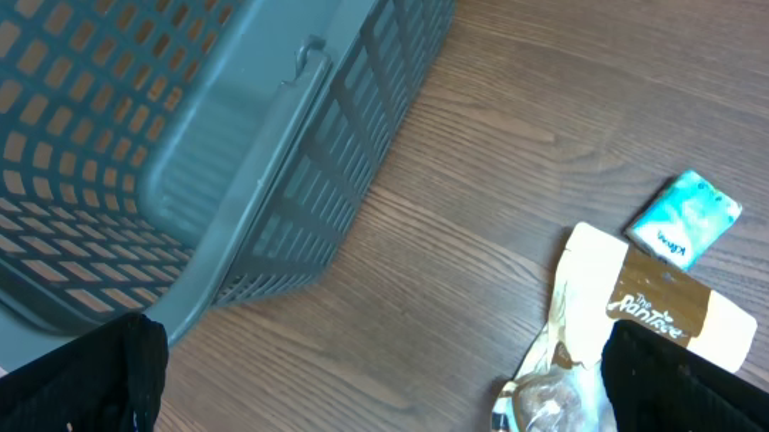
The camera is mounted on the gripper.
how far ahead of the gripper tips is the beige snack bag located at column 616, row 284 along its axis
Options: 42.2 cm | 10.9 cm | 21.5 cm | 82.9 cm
21.5 cm
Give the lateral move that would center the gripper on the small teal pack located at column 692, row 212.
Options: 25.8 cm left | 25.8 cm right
25.8 cm right
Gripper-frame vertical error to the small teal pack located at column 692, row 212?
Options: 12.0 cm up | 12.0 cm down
12.0 cm down
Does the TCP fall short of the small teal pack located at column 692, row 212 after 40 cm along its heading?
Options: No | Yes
No
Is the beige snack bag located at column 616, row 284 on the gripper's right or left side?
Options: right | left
right
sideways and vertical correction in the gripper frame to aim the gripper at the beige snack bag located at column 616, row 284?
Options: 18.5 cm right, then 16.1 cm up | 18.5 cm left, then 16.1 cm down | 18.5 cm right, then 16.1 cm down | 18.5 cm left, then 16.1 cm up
18.5 cm right, then 16.1 cm down
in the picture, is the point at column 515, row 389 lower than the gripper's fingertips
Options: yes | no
yes
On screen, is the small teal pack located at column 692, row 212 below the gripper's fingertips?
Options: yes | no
no
